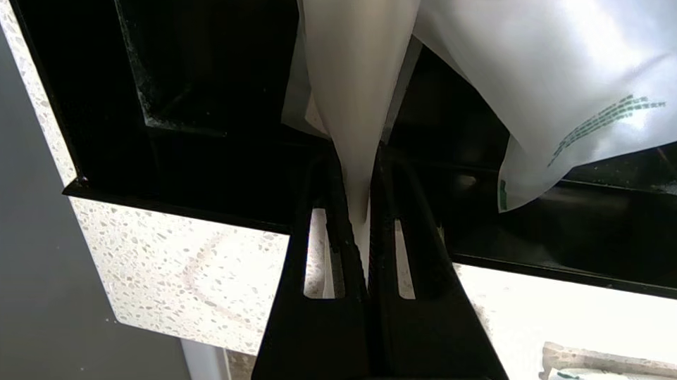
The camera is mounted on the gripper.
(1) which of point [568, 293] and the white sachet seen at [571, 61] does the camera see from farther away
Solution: point [568, 293]
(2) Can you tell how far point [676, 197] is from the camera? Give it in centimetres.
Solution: 15.0 centimetres
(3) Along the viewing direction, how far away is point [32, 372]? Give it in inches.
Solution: 42.2 inches
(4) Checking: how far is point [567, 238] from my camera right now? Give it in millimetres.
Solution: 137 millimetres
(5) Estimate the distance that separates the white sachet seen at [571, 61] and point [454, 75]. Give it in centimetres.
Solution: 4.2 centimetres
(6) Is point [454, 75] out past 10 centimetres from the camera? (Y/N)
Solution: Y
